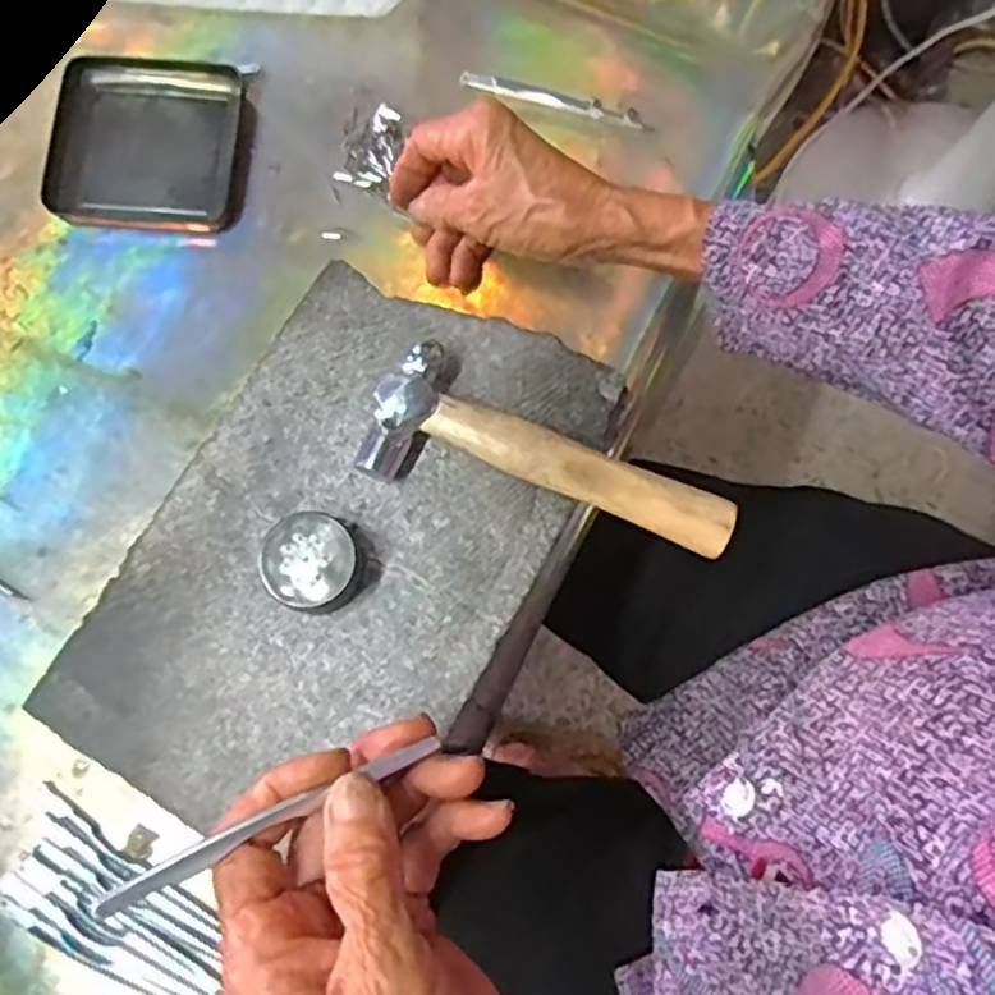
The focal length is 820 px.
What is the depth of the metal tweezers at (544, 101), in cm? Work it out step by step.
Opposite edges: (460, 76), (645, 122)
Real size across the view ≈ 10.7 cm
Size in the image = √((645 - 460)² + (122 - 76)²) = 191 px
Depth = focal length · real size / size in the image = 820 · 10.7 / 191 = 45.9 cm
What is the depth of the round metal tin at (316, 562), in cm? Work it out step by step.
Opposite edges: (258, 562), (362, 562)
Real size across the view ≈ 4.1 cm
Size in the image = 362 - 258 = 104 px
Depth = focal length · real size / size in the image = 820 · 4.1 / 104 = 32.3 cm
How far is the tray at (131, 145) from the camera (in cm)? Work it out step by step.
Opposite edges: (42, 180), (245, 180)
Real size across the view ≈ 11.0 cm
Size in the image = 245 - 42 = 203 px
Depth = focal length · real size / size in the image = 820 · 11.0 / 203 = 44.4 cm
